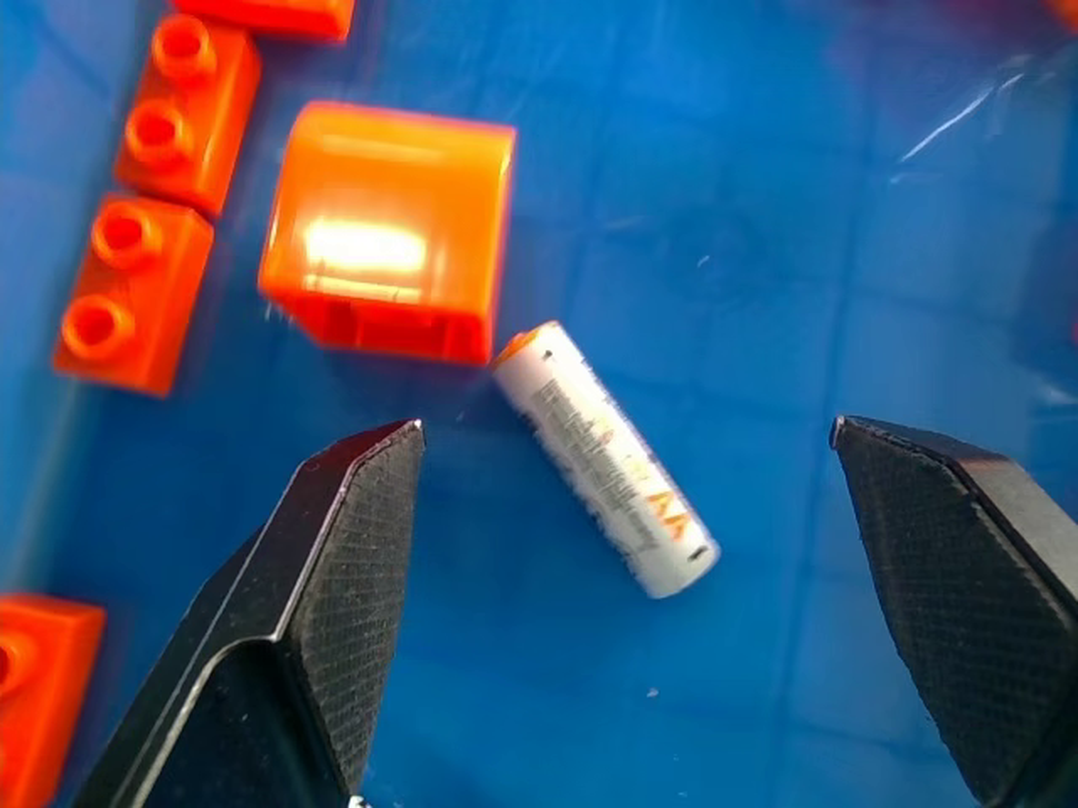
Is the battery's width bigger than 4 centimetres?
Nope
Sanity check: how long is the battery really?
Judging from the image, the battery is about 5.6 centimetres long.
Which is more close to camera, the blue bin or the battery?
Weighing the blue bin against the battery for camera distance, the nearer is the battery.
